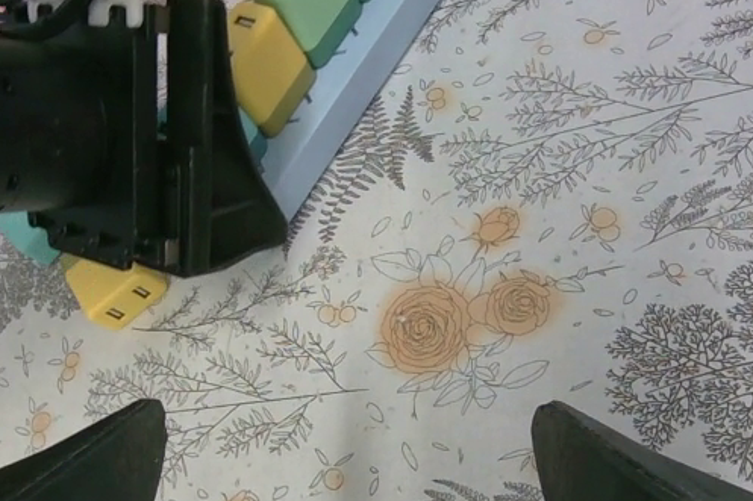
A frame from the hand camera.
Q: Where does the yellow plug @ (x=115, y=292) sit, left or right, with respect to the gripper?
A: Left.
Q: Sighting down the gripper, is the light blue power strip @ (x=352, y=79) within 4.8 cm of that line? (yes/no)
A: Yes.
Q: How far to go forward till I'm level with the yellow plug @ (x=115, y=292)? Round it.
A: Roughly 15 cm.
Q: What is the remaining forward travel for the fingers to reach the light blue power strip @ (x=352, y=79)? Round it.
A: Roughly 22 cm.
